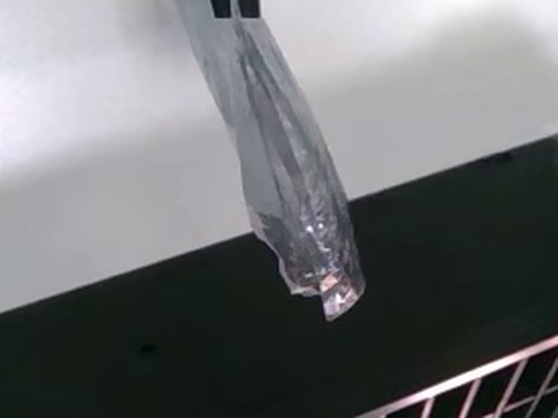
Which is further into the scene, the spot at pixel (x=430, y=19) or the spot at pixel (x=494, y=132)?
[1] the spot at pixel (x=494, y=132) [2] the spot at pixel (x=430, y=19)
1
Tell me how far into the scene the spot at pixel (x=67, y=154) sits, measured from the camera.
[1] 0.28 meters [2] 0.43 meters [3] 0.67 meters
2
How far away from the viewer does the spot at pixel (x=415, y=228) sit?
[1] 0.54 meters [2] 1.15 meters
1
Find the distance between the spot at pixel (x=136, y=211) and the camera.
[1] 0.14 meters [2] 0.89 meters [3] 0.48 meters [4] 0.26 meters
3
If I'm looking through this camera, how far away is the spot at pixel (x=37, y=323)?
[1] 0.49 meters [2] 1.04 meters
1
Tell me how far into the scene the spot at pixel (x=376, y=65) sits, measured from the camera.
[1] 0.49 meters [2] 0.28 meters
1
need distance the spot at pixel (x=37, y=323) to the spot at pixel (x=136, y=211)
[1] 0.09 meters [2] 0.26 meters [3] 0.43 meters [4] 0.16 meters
1
